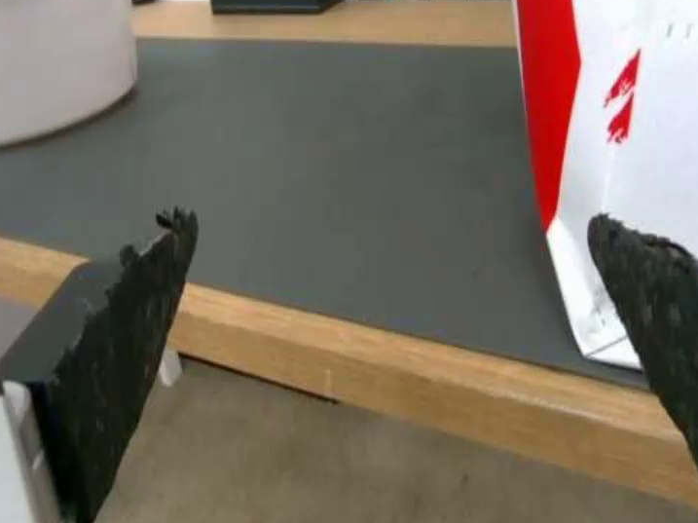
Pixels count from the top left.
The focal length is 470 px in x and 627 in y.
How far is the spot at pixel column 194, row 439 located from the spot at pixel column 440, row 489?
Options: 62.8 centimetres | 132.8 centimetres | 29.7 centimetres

62.8 centimetres

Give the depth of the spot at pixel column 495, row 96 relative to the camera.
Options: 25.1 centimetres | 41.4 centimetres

41.4 centimetres

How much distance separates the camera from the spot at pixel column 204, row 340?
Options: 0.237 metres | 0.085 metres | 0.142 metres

0.237 metres

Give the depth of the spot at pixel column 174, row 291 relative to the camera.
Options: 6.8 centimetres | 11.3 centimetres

11.3 centimetres

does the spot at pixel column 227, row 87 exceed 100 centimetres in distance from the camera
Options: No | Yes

No

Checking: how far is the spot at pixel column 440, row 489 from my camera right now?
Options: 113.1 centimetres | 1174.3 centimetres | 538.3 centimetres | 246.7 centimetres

113.1 centimetres

